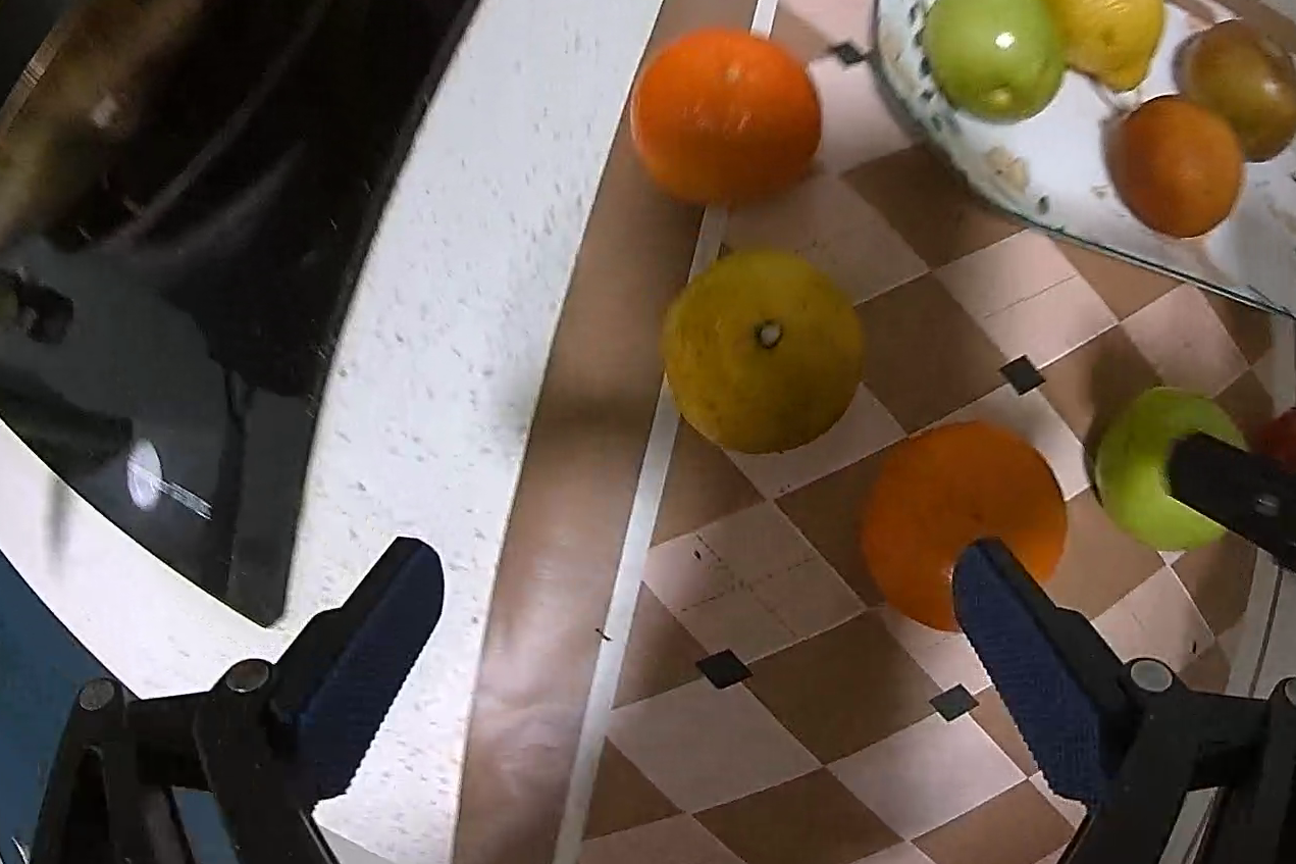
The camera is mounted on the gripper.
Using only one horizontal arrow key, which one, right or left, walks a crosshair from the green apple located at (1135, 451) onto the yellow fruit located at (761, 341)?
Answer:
Left
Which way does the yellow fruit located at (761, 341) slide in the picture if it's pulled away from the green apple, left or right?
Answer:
Left
